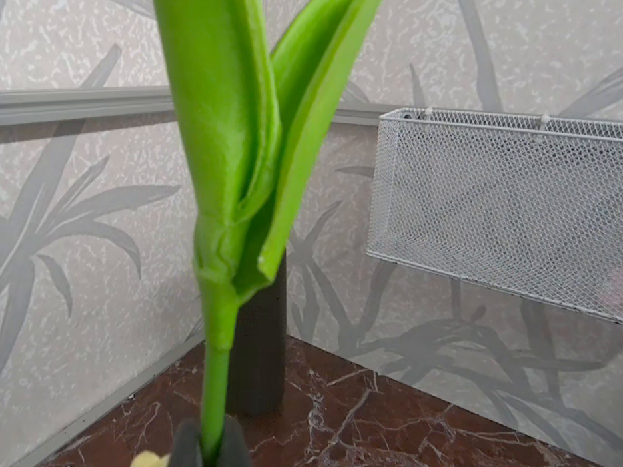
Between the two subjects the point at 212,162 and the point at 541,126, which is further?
the point at 541,126

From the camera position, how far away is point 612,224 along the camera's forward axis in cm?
60.7

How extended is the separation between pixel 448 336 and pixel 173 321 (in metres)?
0.43

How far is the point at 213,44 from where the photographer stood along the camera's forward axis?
0.217 ft

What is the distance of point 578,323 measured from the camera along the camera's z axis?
2.231 ft

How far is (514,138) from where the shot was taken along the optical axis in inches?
24.22

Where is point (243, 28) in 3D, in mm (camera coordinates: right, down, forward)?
(-11, -30, 67)

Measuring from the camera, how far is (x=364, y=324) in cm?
80.7

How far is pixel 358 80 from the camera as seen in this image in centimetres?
70.4

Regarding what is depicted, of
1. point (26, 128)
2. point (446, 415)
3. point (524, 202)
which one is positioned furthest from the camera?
point (446, 415)

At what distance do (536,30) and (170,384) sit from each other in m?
0.65

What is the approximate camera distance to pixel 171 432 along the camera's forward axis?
0.56 meters

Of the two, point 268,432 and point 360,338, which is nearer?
point 268,432

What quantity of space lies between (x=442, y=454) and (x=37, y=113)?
59.6 centimetres

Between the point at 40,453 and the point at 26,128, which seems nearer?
the point at 26,128

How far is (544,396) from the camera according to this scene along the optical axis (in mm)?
720

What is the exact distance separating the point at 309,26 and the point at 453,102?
0.63m

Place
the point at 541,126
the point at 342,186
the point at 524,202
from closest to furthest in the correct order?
the point at 541,126, the point at 524,202, the point at 342,186

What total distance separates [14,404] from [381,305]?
551mm

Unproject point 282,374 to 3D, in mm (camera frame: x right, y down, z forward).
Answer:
(-47, 176, 629)

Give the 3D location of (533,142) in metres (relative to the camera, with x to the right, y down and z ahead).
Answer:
(0.258, -0.107, 0.609)

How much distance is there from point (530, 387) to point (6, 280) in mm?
701

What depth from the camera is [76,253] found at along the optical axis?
0.53 m
